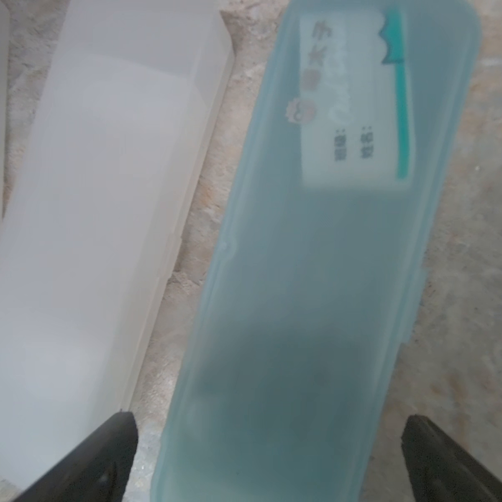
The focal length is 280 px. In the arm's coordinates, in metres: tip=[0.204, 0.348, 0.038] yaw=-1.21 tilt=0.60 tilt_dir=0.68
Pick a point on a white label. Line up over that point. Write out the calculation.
White label: at (352, 99)
Spot straight below the gripper: (278, 408)
Error right in the image ≈ 0.029 m
Error up in the image ≈ 0.112 m
Image right, in the arm's axes = (cos(yaw), sin(yaw)) = (cos(-1.21), sin(-1.21)) = (0.353, -0.936)
Image up, in the arm's axes = (-sin(yaw), cos(yaw)) = (0.936, 0.353)
Move = error right × image right + error up × image up = 0.029 × (0.353, -0.936) + 0.112 × (0.936, 0.353) = (0.115, 0.012) m
Goal = tip + move = (0.204, 0.348) + (0.115, 0.012) = (0.319, 0.360) m
Length of the move = √(0.115² + 0.012²) = 0.116 m
Lined up before the move (within 0.02 m)? 0.116 ≥ 0.02, so no
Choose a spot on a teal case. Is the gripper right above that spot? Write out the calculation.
Teal case: at (291, 283)
Spot straight below the gripper: (278, 408)
Error right in the image ≈ 0.005 m
Error up in the image ≈ 0.044 m
Image right, in the arm's axes = (cos(yaw), sin(yaw)) = (cos(-1.21), sin(-1.21)) = (0.353, -0.936)
Image up, in the arm's axes = (-sin(yaw), cos(yaw)) = (0.936, 0.353)
Move = error right × image right + error up × image up = 0.005 × (0.353, -0.936) + 0.044 × (0.936, 0.353) = (0.043, 0.011) m
Goal = tip + move = (0.204, 0.348) + (0.043, 0.011) = (0.247, 0.359) m
Length of the move = √(0.043² + 0.011²) = 0.044 m
Lined up (within 0.02 m)? 0.044 ≥ 0.02, so no
